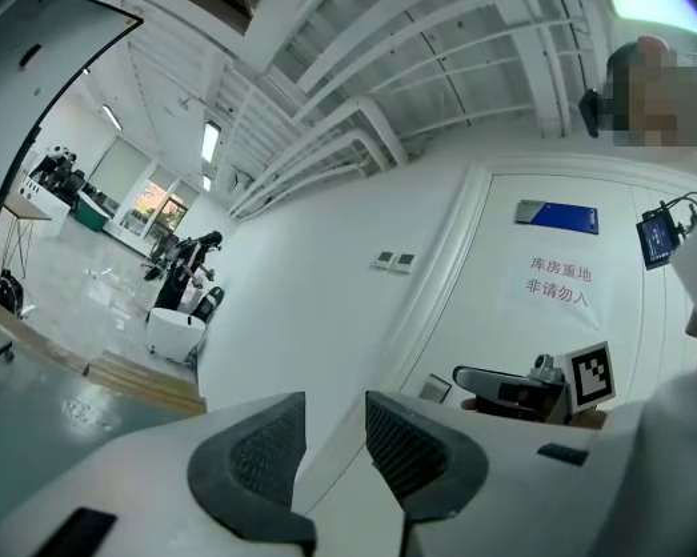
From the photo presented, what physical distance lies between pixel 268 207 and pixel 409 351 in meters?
3.555

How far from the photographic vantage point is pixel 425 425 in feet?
0.215

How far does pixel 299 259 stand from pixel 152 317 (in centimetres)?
192.7

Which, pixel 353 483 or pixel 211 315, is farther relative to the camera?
pixel 211 315

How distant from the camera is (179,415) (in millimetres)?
975

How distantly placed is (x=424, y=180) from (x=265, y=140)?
2.130 m

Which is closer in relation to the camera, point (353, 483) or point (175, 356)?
point (353, 483)

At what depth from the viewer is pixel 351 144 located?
1391 mm

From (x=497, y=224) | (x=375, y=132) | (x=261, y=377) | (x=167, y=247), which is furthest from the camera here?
(x=167, y=247)

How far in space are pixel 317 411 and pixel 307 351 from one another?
0.297 m

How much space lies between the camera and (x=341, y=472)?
0.501m

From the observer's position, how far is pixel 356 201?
1.393 m

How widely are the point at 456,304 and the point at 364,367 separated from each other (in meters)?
0.382

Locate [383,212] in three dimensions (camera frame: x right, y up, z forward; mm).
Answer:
(197, 375, 1119)

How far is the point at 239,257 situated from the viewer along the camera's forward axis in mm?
3046

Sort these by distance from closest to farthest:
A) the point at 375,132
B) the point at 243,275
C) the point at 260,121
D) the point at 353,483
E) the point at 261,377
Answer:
the point at 353,483 < the point at 261,377 < the point at 375,132 < the point at 260,121 < the point at 243,275

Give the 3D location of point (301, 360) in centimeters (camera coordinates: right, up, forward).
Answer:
(-22.3, -39.5, 90.4)

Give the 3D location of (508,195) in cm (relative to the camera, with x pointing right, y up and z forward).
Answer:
(63.5, 34.0, 66.9)

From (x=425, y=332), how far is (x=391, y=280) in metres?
0.277

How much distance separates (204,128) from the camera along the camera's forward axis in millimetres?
1897

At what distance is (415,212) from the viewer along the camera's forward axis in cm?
95.0

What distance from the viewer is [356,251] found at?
3.563 ft
